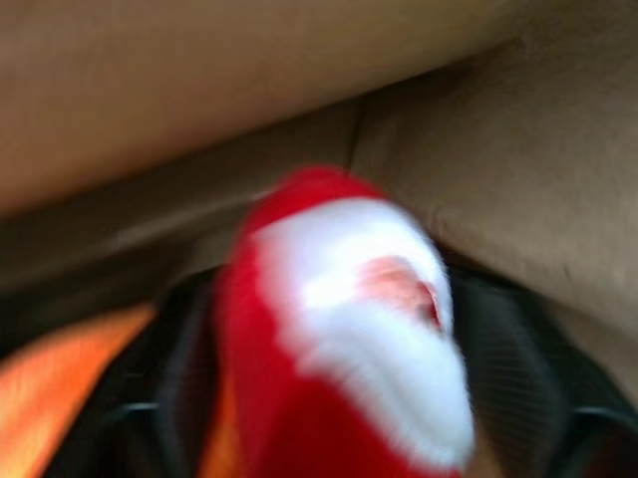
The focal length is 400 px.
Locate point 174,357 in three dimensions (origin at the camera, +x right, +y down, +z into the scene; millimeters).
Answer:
(-23, 20, 65)

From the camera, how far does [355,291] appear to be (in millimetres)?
62

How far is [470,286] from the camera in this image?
7.5cm

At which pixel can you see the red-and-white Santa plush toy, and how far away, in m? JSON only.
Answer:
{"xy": [340, 310], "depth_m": 0.060}

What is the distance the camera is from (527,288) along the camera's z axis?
0.246 feet

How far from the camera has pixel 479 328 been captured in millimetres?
74

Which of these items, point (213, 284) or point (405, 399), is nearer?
point (405, 399)

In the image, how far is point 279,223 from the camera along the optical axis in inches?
2.91

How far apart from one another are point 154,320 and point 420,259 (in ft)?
0.163

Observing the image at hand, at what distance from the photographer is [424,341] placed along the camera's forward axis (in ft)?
0.201

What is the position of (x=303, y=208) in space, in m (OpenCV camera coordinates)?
(-0.002, -0.006, 0.075)

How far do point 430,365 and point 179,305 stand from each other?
0.152 ft

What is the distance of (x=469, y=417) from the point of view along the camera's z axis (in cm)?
6.4

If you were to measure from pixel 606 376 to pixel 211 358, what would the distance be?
67 millimetres

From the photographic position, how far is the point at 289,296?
6.3 cm
